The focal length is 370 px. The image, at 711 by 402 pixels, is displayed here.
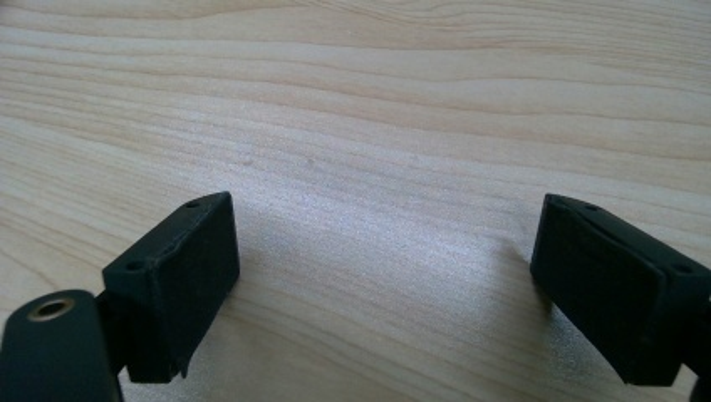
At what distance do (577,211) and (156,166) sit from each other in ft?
0.387

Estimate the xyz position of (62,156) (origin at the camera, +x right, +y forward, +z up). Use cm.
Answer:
(-9.5, 11.8, 1.4)

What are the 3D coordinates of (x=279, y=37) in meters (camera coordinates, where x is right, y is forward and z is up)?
(-0.030, 0.143, 0.064)

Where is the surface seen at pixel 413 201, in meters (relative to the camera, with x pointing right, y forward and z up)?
(0.018, 0.111, 0.000)

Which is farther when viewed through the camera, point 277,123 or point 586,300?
point 277,123

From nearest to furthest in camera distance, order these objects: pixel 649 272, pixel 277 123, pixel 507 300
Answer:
pixel 649 272 < pixel 507 300 < pixel 277 123

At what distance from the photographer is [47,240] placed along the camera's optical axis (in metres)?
0.105

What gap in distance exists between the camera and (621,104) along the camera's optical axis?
129mm

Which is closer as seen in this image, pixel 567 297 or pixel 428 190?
pixel 567 297

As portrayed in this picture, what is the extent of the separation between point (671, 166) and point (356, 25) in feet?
0.401

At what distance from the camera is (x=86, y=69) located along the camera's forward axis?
5.32 inches

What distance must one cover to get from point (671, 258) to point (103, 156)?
0.487 ft

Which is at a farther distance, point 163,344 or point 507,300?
point 507,300

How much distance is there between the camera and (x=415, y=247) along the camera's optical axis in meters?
0.105

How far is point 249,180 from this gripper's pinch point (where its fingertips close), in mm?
44

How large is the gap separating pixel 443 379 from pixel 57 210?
120mm

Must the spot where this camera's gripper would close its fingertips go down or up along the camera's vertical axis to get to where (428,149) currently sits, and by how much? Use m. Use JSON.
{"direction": "up", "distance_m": 0.023}

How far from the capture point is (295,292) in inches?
3.88

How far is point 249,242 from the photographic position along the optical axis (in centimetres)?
10.5

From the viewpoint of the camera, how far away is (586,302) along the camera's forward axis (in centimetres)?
7.3

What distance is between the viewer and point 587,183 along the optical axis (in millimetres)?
115

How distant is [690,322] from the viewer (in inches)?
2.32

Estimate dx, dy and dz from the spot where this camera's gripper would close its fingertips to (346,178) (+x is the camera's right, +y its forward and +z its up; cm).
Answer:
(-1.2, 0.2, 1.4)

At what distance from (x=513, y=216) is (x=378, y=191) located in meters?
0.041

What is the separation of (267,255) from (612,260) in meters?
0.081

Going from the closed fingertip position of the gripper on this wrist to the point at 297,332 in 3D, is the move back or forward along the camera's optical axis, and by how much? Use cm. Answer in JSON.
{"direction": "back", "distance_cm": 1.9}

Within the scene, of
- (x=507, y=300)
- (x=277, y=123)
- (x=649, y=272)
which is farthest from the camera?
(x=277, y=123)
